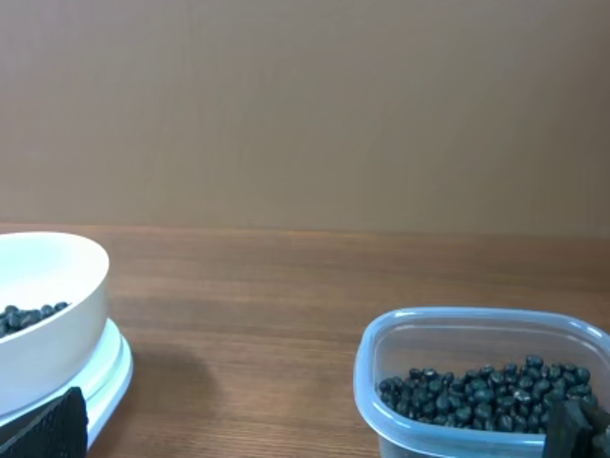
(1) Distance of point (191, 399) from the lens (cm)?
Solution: 36.4 centimeters
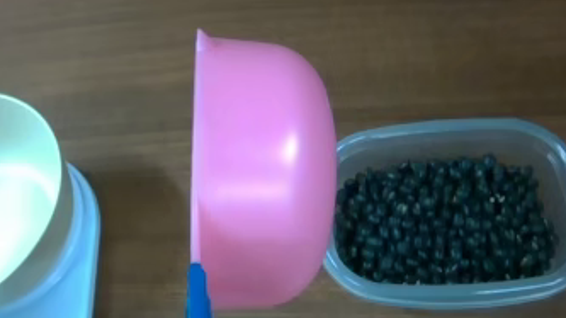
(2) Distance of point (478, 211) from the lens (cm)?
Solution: 37.2 centimeters
